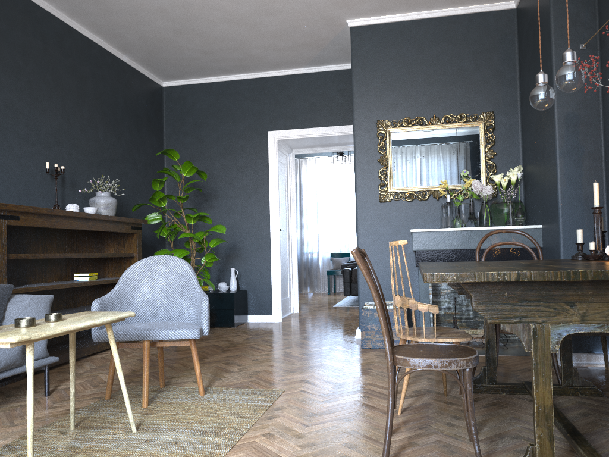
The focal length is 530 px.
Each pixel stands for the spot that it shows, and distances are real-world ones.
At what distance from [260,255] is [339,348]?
2.22m

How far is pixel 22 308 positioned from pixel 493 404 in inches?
103

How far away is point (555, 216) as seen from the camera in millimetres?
3672

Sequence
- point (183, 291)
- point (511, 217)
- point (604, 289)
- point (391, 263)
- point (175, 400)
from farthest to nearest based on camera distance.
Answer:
point (511, 217) > point (183, 291) > point (175, 400) > point (391, 263) > point (604, 289)

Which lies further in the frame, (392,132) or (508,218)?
(392,132)

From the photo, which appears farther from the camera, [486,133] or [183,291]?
[486,133]

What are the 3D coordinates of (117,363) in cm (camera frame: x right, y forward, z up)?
(-84, 236, -57)

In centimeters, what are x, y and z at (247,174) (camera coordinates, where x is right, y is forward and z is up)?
(-69, 640, 76)

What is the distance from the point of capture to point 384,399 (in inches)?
112

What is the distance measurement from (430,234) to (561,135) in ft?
3.89

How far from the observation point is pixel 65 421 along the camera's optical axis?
2.59 m

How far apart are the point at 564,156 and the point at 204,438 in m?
2.93

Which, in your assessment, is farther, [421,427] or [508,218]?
[508,218]

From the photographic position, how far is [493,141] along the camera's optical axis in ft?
15.5

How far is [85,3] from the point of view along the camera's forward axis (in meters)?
4.54

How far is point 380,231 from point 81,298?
2.81 meters

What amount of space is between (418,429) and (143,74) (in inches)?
208

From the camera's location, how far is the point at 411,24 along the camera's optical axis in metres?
4.91

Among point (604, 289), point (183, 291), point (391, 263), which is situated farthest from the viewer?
point (183, 291)

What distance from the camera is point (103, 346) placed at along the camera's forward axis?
446cm

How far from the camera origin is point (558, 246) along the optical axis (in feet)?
11.9

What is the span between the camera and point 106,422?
101 inches

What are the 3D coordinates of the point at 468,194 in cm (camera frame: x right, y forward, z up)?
(148, 474, 38)
